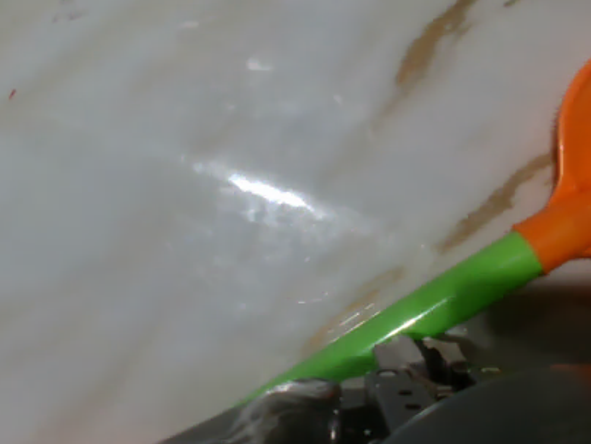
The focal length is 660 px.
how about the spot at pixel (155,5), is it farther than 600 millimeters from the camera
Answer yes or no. no
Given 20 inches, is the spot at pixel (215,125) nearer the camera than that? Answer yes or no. yes
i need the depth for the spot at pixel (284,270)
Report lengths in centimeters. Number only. 28.3
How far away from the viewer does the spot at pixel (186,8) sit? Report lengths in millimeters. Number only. 292
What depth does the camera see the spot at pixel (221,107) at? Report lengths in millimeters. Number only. 289
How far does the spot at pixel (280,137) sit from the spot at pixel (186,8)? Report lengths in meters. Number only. 0.071
